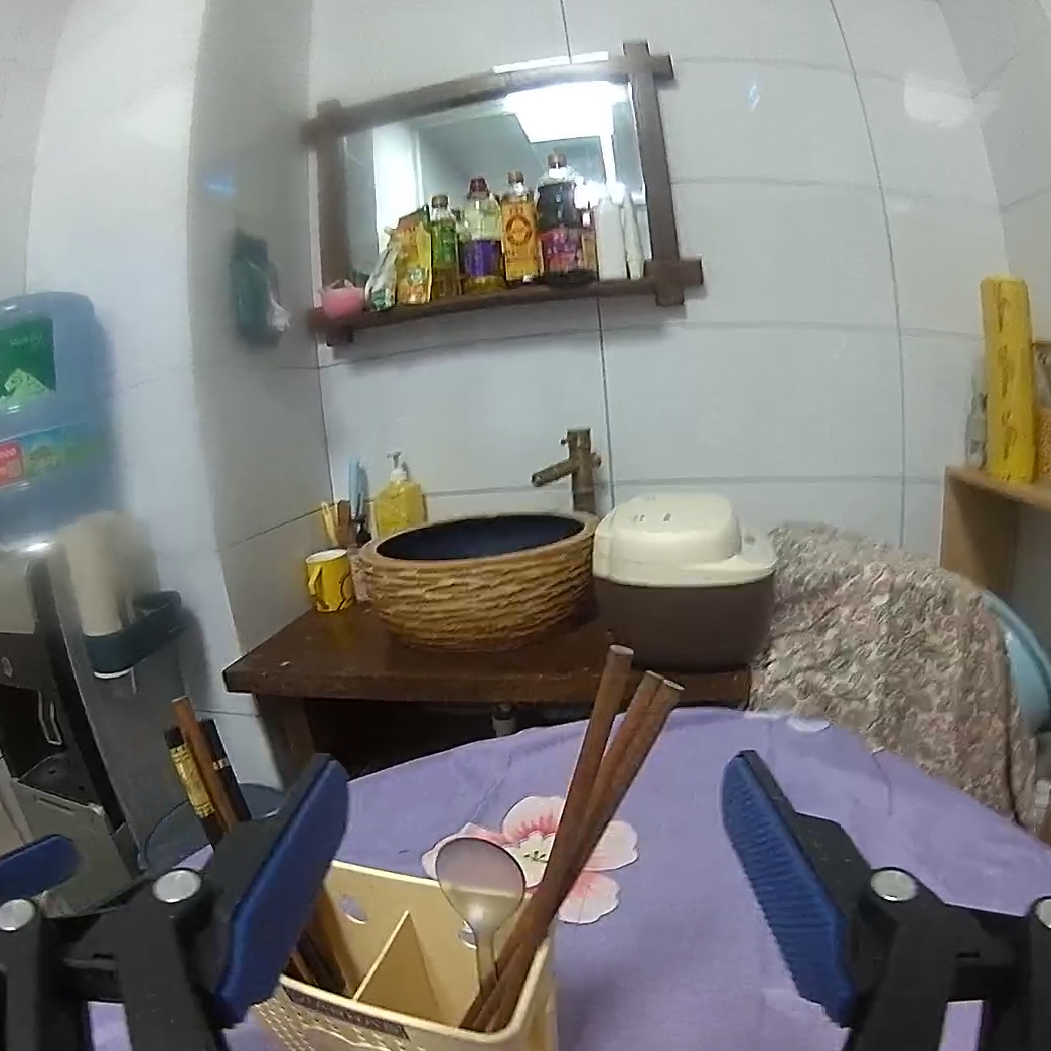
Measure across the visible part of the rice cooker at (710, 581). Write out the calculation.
Real span ≈ 21.7 cm
Edges: (595, 581), (773, 581)
Span in the image = 773 - 595 = 178 px
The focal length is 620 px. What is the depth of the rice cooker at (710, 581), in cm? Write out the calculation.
Depth = focal length * real span / span in the image = 620 * 21.7 / 178 = 75.6 cm
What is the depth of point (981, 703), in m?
0.684
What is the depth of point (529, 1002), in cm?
17.6
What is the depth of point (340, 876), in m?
0.248
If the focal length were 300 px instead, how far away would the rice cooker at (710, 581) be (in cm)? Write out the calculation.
Depth = focal length * real span / span in the image = 300 * 21.7 / 178 = 36.6 cm
